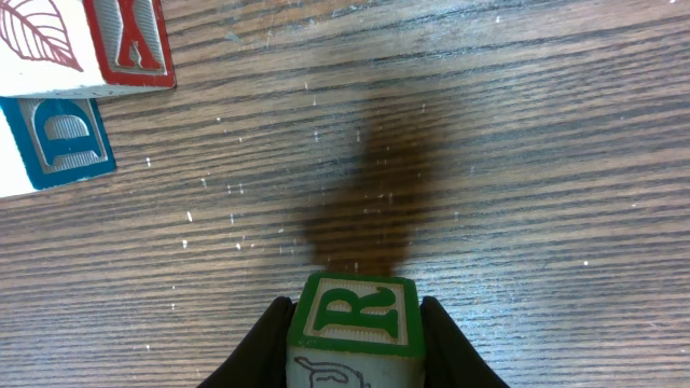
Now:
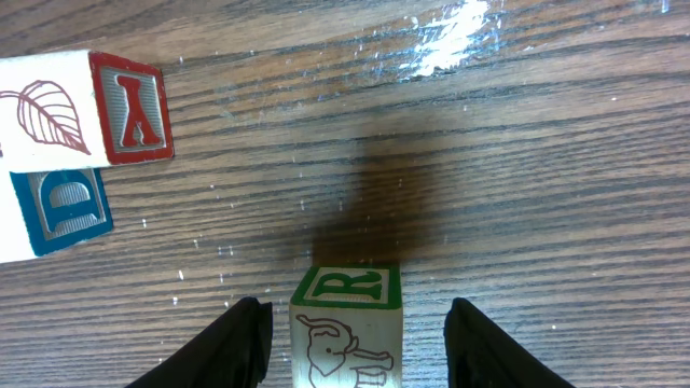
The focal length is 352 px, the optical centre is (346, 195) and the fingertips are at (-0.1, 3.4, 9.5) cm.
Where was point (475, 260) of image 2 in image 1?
[504, 192]
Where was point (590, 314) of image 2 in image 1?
[626, 248]
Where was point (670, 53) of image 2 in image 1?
out of view
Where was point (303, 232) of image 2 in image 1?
[317, 166]
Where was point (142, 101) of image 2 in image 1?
[138, 19]
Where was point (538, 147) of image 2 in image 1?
[579, 62]
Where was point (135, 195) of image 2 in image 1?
[137, 132]
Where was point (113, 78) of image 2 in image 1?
out of view
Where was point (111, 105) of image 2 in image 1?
[102, 16]
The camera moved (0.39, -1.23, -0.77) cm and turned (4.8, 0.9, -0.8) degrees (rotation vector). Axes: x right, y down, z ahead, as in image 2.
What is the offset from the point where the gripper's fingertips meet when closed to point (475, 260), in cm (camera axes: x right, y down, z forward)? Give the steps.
Same point in image 1: (504, 192)
Lens distortion: small
Without the rotation = (504, 192) rotated by (-4.8, -0.9, 0.8) degrees = (498, 224)
Parallax in y = 224 - 260 = -36 px
Pixels from centre = 224 - 195 = 29 px
Depth = (focal length * move down - pixels from centre * move ahead) / parallax = (352 * (-1.23) - 29 * (-0.77)) / (-36) = (-432.96 - (-22.33)) / (-36) = -410.63 / (-36) = 11.4 cm
Right of the camera = (x - centre x) * depth / focal length = (475 - 346) * 11.4 / 352 = 4.2 cm
Down from the camera = (y - centre y) * depth / focal length = (260 - 195) * 11.4 / 352 = 2.1 cm
From the fingertips = (right, down, depth) - fingertips = (4.2, 2.1, 11.4) - (-0.1, 3.4, 9.5) = (4.3, -1.3, 1.9) cm
Between the fingers? no
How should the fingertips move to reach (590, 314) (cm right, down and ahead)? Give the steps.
Same point in image 1: (626, 248)
Lens distortion: small
Without the rotation = (626, 248) rotated by (-4.8, -0.9, 0.8) degrees = (621, 282)
Parallax in y = 282 - 314 = -32 px
Pixels from centre = 282 - 195 = 87 px
Depth = (focal length * move down - pixels from centre * move ahead) / parallax = (352 * (-1.23) - 87 * (-0.77)) / (-32) = (-432.96 - (-66.99)) / (-32) = -365.97 / (-32) = 11.4 cm
Right of the camera = (x - centre x) * depth / focal length = (590 - 346) * 11.4 / 352 = 7.9 cm
Down from the camera = (y - centre y) * depth / focal length = (314 - 195) * 11.4 / 352 = 3.9 cm
From the fingertips = (right, down, depth) - fingertips = (7.9, 3.9, 11.4) - (-0.1, 3.4, 9.5) = (8.0, 0.5, 1.9) cm
Between the fingers? no
